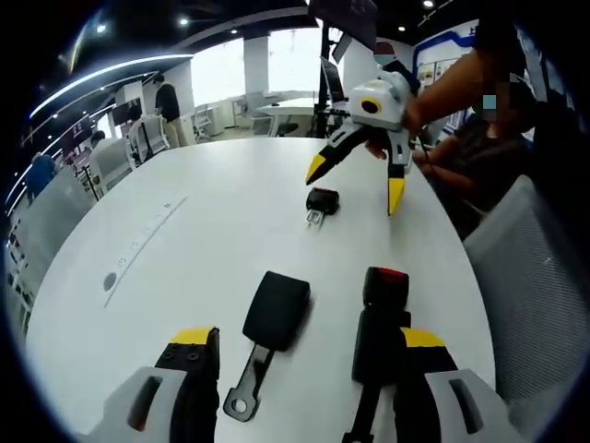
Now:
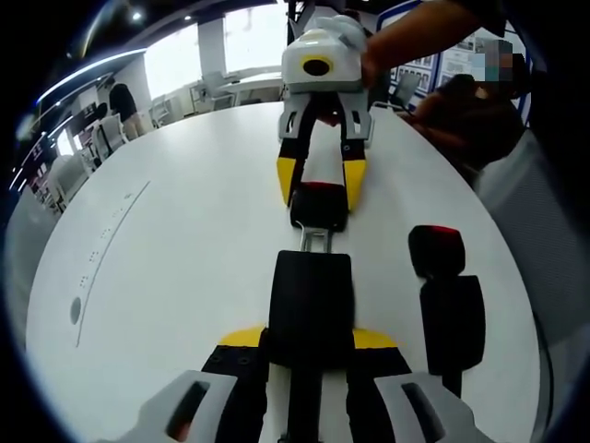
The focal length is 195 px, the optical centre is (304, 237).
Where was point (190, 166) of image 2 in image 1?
[221, 191]
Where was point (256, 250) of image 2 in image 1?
[255, 266]
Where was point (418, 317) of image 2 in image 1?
[354, 334]
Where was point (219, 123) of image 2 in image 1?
[251, 153]
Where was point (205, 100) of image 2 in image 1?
[246, 115]
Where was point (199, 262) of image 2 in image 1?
[216, 266]
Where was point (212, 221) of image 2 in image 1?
[230, 240]
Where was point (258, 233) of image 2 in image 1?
[259, 255]
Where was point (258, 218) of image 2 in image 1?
[262, 244]
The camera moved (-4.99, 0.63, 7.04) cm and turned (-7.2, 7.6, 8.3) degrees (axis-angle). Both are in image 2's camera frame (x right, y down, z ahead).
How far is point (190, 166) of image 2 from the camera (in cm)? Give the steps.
In image 1: (221, 191)
Lens distortion: too large to triangulate
Estimated depth: about 27.3 cm
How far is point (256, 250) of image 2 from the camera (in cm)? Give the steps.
In image 1: (255, 266)
Lens distortion: small
With the camera's turn undone = (255, 266) rotated by (7.2, -7.6, -8.3) degrees = (230, 251)
Parallax in x = 230 - 256 = -26 px
Pixels from centre = 230 - 304 = -74 px
Depth = (focal length * move right - pixels from centre * move ahead) / parallax = (195 * (-4.99) - (-74) * 7.04) / (-26) = (-973.05 - (-520.96)) / (-26) = -452.09 / (-26) = 17.4 cm
